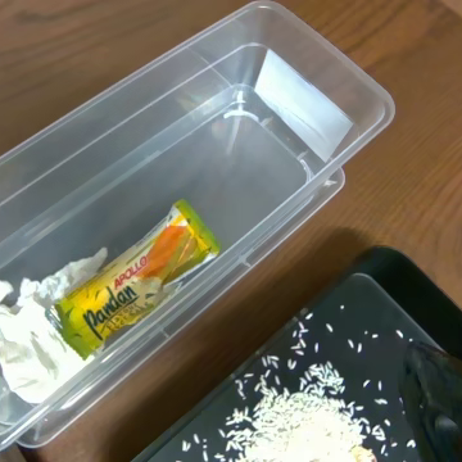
Input: gripper axis vs the small yellow-green printed snack wrapper located at (x=123, y=293): inside 2 in? Answer in JSON.
Output: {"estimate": false}
Input: How far ahead of the fingertips is the small yellow-green printed snack wrapper located at (x=123, y=293), measured along the gripper's pointing direction (inches)? Answer in JSON.
Output: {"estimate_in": 7.2}
